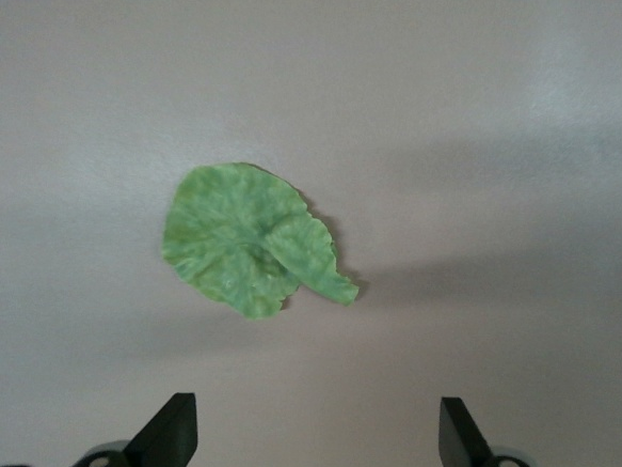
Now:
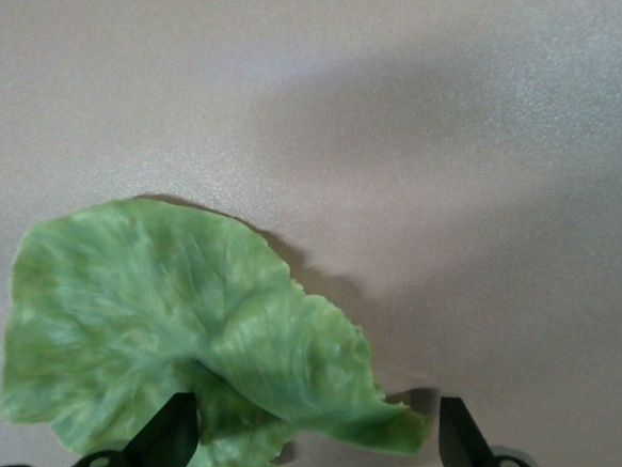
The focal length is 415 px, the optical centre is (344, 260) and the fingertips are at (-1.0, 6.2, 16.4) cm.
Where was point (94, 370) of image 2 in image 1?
[204, 241]
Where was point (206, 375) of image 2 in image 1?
[256, 253]
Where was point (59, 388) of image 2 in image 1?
[188, 246]
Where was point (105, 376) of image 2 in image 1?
[207, 246]
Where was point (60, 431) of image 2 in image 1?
[178, 270]
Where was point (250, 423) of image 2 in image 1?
[273, 279]
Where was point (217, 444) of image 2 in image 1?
[255, 287]
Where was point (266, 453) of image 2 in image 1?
[278, 296]
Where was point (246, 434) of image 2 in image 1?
[270, 284]
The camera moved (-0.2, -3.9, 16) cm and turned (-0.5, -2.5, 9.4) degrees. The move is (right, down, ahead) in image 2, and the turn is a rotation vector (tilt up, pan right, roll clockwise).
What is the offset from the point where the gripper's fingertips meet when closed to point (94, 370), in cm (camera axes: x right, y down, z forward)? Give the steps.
In image 1: (204, 241)
Lens distortion: small
Without the rotation = (204, 241) rotated by (0.5, 2.5, -9.4) degrees = (222, 259)
Disparity in x = 222 − 94 = 128 px
Pixels from centre = 222 − 344 = -122 px
Depth = (focal length × move right − pixels from centre × move ahead) ÷ disparity = (415 × (-0.2) − (-122) × 16) ÷ 128 = (-83 − (-1952)) ÷ 128 = 1869 ÷ 128 = 14.6 cm
Right of the camera = (x − centre x) × depth ÷ focal length = (94 − 344) × 14.6 ÷ 415 = -8.8 cm
Down from the camera = (y − centre y) × depth ÷ focal length = (370 − 260) × 14.6 ÷ 415 = 3.9 cm
From the fingertips = (right, down, depth) − fingertips = (-8.8, 3.9, 14.6) − (-1.0, 6.2, 16.4) = (-7.8, -2.3, -1.8) cm
Between the fingers? no
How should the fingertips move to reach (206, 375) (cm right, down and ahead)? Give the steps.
In image 1: (256, 253)
Lens distortion: small
Without the rotation = (256, 253) rotated by (0.5, 2.5, -9.4) degrees = (274, 262)
Disparity in y = 262 − 375 = -113 px
Pixels from centre = 262 − 260 = 2 px
Depth = (focal length × move down − pixels from centre × move ahead) ÷ disparity = (415 × (-3.9) − 2 × 16) ÷ (-113) = (-1618.5 − 32) ÷ (-113) = -1650.5 ÷ (-113) = 14.6 cm
Right of the camera = (x − centre x) × depth ÷ focal length = (206 − 344) × 14.6 ÷ 415 = -4.9 cm
Down from the camera = (y − centre y) × depth ÷ focal length = (375 − 260) × 14.6 ÷ 415 = 4.0 cm
From the fingertips = (right, down, depth) − fingertips = (-4.9, 4.0, 14.6) − (-1.0, 6.2, 16.4) = (-3.9, -2.2, -1.8) cm
Between the fingers? no
